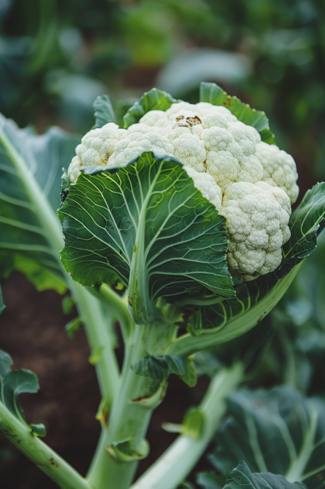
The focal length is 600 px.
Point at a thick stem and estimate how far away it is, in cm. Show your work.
Pixel: (236, 324)
Edge pixels: (167, 354), (301, 262)
Apparent span = sqrt((301 - 167)^2 + (354 - 262)^2) = 163 px
Actual span ≈ 12.6 cm
Depth = focal length * actual span / apparent span = 600 * 12.6 / 163 = 46.4 cm
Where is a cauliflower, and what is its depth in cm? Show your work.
Pixel: (212, 172)
Edge pixels: (108, 123), (288, 221)
Apparent span = sqrt((288 - 108)^2 + (221 - 123)^2) = 205 px
Actual span ≈ 14.8 cm
Depth = focal length * actual span / apparent span = 600 * 14.8 / 205 = 43.3 cm
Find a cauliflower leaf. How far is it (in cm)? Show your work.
Pixel: (145, 232)
Edge pixels: (66, 199), (229, 275)
Apparent span = sqrt((229 - 66)^2 + (275 - 199)^2) = 180 px
Actual span ≈ 12.3 cm
Depth = focal length * actual span / apparent span = 600 * 12.3 / 180 = 41.0 cm
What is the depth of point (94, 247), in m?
0.429
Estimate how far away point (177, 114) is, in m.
0.451
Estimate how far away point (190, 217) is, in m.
0.400
